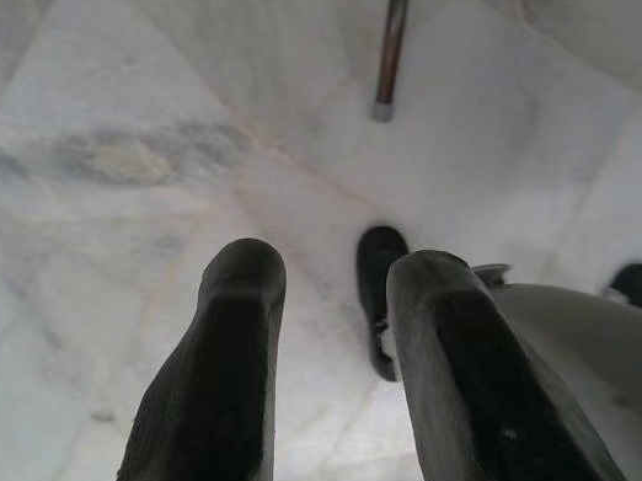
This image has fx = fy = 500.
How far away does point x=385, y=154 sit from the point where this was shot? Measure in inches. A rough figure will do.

About 25 inches.

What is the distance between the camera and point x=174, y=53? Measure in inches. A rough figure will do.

About 25 inches.

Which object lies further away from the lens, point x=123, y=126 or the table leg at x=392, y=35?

Point x=123, y=126.

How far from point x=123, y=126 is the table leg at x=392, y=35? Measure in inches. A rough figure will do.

About 14 inches.

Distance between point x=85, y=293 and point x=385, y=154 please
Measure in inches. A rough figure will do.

About 17 inches.

